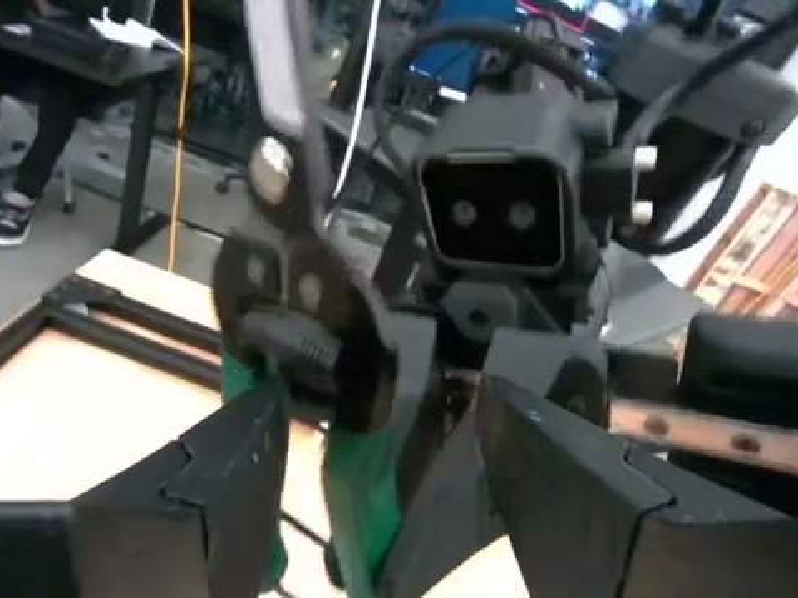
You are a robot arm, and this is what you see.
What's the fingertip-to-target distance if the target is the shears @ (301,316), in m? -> It measures 0.024 meters.
